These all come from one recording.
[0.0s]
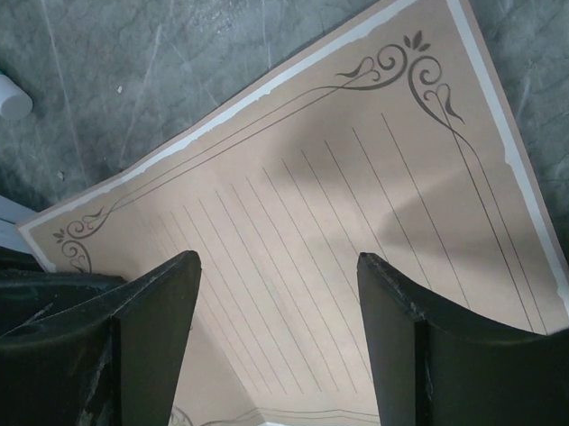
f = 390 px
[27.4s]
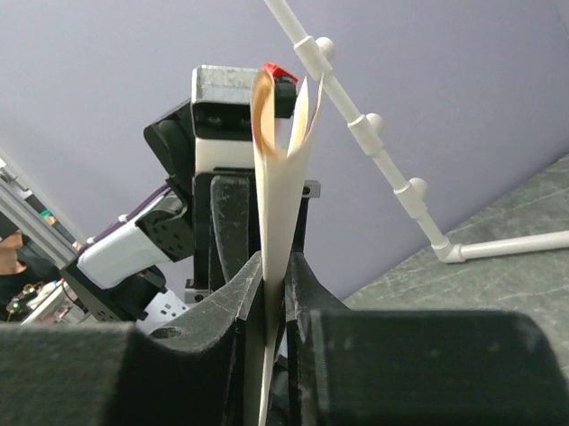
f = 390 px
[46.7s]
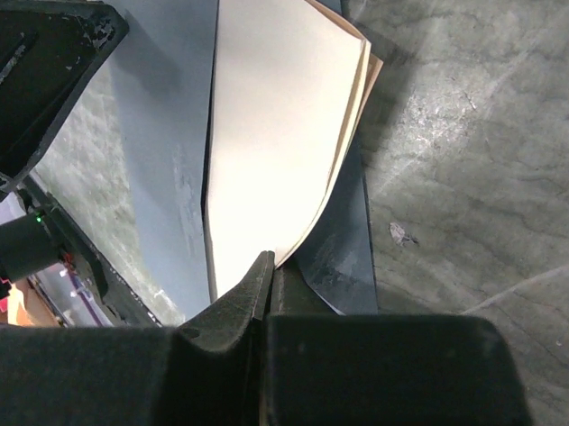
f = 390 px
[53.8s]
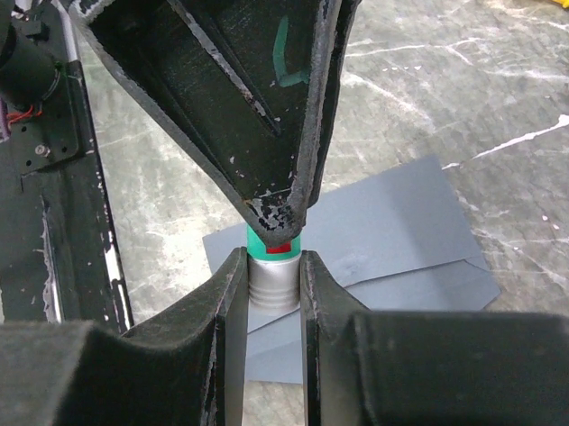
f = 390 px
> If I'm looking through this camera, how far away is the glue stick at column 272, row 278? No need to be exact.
~136 mm.
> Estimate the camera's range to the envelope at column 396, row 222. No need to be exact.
~333 mm.
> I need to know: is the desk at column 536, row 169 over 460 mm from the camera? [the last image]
Nope.
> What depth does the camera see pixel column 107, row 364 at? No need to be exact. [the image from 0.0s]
~78 mm.
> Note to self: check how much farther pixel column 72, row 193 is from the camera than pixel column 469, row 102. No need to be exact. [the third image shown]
~280 mm.
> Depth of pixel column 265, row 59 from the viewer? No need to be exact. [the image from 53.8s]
~104 mm.
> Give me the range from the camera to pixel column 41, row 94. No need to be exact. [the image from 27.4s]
~734 mm.
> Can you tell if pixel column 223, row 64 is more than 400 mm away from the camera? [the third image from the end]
Yep.
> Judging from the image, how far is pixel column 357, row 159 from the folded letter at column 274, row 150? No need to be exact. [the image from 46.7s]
~34 mm.
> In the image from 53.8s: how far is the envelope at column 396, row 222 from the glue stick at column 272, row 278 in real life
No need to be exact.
~221 mm.
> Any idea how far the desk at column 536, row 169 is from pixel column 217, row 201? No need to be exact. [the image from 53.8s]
~281 mm.
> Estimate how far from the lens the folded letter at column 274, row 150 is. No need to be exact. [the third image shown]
~133 mm.
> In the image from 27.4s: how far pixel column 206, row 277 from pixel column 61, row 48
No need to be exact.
~664 mm.
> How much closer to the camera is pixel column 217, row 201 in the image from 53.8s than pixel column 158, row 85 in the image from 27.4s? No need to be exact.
375 mm.
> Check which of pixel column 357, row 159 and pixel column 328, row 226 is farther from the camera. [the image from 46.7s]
Pixel column 328, row 226.
